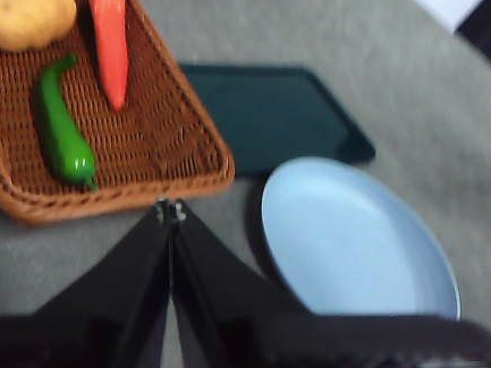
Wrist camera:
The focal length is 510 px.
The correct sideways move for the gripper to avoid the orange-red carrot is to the right.
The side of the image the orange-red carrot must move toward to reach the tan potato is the left.
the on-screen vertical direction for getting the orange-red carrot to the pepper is down
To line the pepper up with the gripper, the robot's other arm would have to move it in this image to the right.
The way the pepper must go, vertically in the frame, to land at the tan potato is up.
